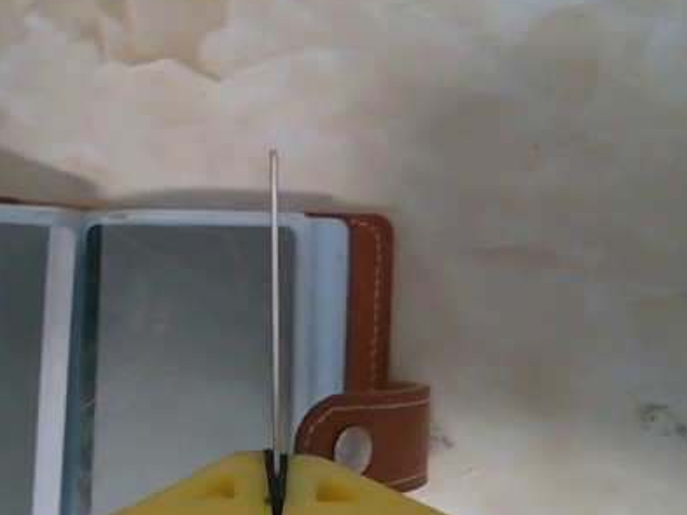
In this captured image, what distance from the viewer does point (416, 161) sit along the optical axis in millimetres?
177

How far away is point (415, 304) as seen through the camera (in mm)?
174

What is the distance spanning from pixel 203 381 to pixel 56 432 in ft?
0.133

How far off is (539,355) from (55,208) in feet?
0.420

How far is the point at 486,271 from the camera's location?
6.82 inches

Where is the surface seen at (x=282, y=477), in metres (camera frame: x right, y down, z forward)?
(-0.007, 0.027, 0.083)

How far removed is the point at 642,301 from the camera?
6.67 inches

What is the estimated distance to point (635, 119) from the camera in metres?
0.173

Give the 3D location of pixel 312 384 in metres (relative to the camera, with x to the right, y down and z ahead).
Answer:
(-0.007, 0.029, 0.160)

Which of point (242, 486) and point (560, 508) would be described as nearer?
point (242, 486)

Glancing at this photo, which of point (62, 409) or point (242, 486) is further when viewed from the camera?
point (62, 409)

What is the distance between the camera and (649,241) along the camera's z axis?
170mm

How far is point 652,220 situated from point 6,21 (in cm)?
18.4

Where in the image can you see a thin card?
[273,315]

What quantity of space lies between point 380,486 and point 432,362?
0.093 m

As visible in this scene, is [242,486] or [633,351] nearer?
[242,486]

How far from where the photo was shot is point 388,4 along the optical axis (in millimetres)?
181

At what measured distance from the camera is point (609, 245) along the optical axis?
0.171 meters
